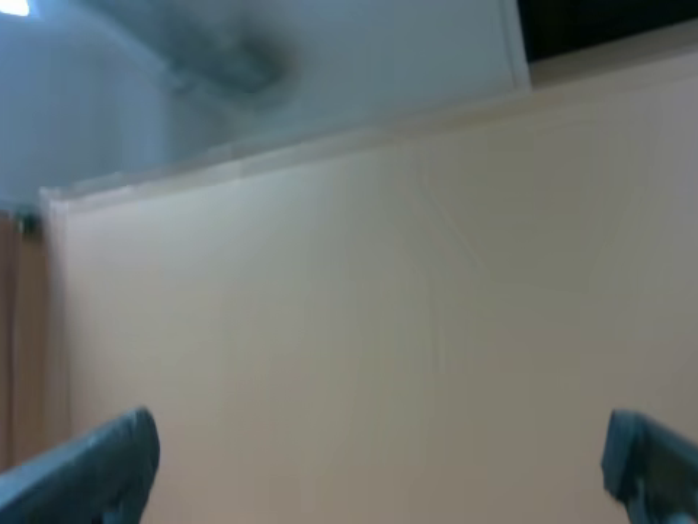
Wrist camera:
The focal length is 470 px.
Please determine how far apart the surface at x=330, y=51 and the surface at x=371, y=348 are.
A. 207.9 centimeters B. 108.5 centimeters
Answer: A
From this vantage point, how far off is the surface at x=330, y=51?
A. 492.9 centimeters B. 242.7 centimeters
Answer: B
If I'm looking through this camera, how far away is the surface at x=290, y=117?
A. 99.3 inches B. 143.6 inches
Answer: A
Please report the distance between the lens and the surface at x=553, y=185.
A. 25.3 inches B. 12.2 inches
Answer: A
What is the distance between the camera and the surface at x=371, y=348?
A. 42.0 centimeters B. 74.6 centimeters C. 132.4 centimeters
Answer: B
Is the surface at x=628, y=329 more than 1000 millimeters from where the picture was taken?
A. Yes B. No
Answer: B
